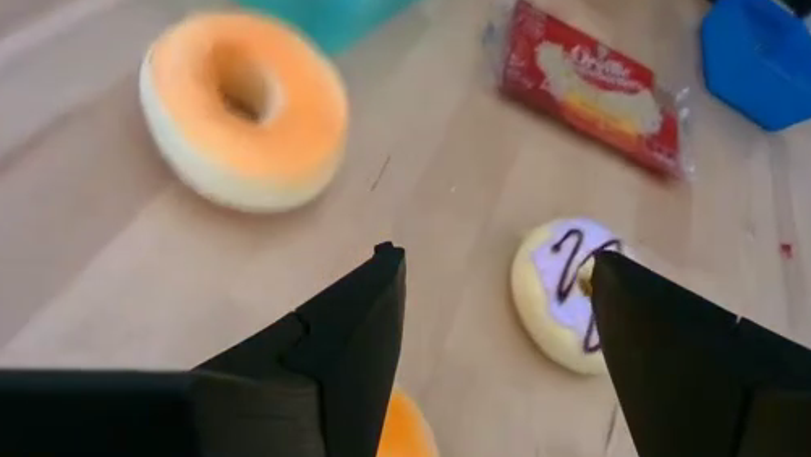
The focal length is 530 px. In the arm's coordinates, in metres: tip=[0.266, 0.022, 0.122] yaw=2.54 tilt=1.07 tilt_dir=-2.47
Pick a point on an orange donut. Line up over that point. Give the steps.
Orange donut: at (403, 431)
Spot straight below the gripper: (316, 411)
Gap right in the image ≈ 0.026 m
Gap up in the image ≈ -0.010 m
Image right, in the arm's axes = (cos(yaw), sin(yaw)) = (cos(2.54), sin(2.54)) = (-0.824, 0.566)
Image up, in the arm's axes = (-sin(yaw), cos(yaw)) = (-0.566, -0.824)
Move = gap right · image right + gap up · image up = 0.026 · (-0.824, 0.566) + (-0.010) · (-0.566, -0.824) = (-0.016, 0.023) m
Target = tip + move = (0.266, 0.022) + (-0.016, 0.023) = (0.250, 0.045) m
Length of the move = √((-0.016)² + 0.023²) = 0.028 m
Already lined up (within 0.02 m)? 0.028 ≥ 0.02, so no
